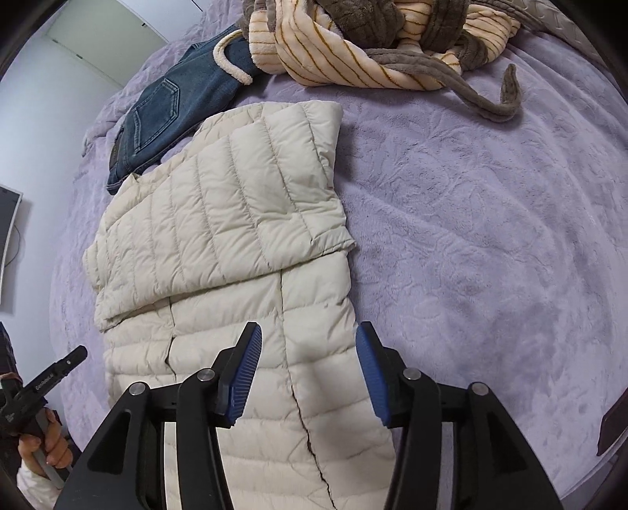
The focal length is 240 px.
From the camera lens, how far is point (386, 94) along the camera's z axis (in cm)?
21.5

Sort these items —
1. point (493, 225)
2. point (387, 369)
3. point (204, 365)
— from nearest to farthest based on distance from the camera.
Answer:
point (387, 369) → point (493, 225) → point (204, 365)

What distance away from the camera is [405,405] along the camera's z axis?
0.065 m

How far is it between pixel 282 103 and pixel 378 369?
11.47 inches

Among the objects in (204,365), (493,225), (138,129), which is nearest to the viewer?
(493,225)

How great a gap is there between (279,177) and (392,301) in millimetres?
131

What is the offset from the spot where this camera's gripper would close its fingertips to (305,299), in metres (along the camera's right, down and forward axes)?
(-0.003, -0.014, 0.040)

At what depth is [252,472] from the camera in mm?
155

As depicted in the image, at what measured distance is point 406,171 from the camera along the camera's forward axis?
189 millimetres

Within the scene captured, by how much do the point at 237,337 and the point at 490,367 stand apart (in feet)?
0.674

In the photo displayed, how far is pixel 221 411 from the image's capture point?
6.3cm

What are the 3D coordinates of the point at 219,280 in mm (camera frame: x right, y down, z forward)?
(-73, 11, 191)

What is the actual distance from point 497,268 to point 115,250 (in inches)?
16.75

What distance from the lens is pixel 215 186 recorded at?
0.646 feet

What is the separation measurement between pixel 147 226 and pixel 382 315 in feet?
0.832

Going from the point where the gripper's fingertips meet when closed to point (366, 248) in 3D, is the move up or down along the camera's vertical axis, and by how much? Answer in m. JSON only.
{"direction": "up", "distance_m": 0.052}

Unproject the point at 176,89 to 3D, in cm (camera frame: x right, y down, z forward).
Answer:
(-23.3, -31.4, 29.3)

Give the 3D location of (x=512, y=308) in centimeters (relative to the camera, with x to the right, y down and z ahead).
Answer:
(16.2, 3.3, 14.0)

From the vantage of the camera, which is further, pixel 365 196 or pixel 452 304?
pixel 365 196

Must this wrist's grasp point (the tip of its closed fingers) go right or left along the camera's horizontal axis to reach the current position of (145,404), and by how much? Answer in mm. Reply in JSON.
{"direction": "left", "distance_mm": 54}

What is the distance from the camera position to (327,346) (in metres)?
0.156

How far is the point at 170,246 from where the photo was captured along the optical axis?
0.674 ft

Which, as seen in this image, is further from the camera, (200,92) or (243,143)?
(200,92)

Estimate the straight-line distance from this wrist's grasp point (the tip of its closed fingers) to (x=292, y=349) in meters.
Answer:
0.043

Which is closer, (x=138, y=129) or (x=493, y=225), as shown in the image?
(x=493, y=225)

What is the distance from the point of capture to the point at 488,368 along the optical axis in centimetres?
13.9

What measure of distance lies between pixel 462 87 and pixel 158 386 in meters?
0.434
